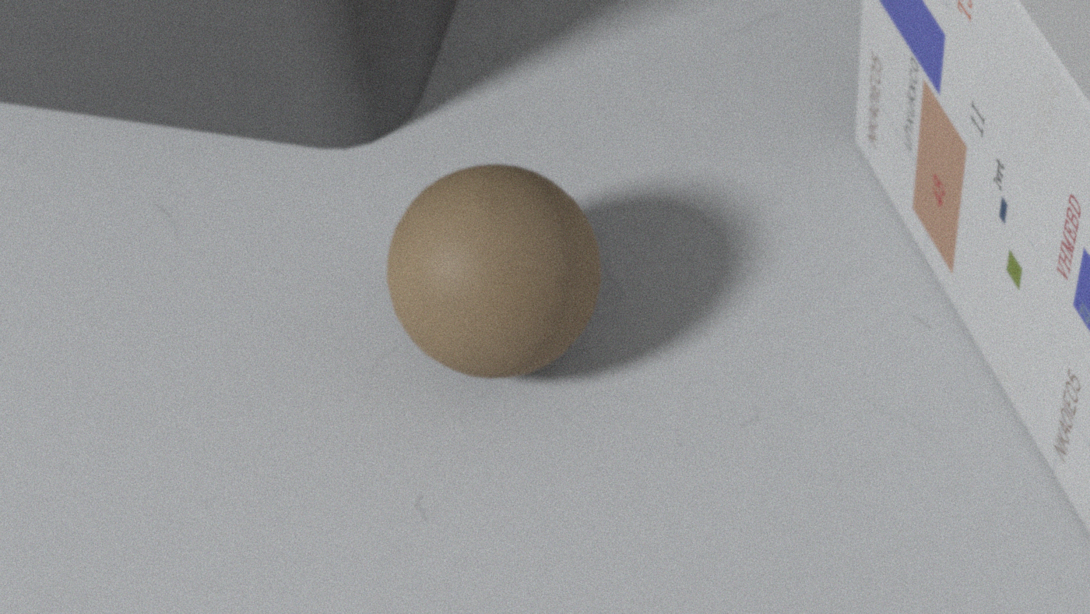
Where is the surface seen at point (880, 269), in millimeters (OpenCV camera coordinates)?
(70, -8, 473)

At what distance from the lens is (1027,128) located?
1.296ft

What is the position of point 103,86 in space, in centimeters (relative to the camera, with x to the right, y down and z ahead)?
(-9.8, -4.9, 50.5)

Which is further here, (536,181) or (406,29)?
(406,29)

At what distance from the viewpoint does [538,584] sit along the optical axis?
43.6 centimetres

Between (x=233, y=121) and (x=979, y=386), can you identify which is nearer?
(x=979, y=386)

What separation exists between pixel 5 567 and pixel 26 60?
121 mm

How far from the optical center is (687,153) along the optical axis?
49.5 centimetres

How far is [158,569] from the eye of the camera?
444 mm

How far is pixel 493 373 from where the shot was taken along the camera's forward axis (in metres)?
0.447

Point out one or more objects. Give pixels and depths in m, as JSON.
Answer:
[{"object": "ball", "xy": [494, 271], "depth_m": 0.432}]

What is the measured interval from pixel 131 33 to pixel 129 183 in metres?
0.035

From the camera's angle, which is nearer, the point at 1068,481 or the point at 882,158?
the point at 1068,481

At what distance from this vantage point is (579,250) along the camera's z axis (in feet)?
1.447

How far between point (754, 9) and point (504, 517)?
143mm

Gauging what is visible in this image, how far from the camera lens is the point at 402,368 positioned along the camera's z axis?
0.468m

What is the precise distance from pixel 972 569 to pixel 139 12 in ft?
0.679

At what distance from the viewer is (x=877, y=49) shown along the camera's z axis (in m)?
0.458
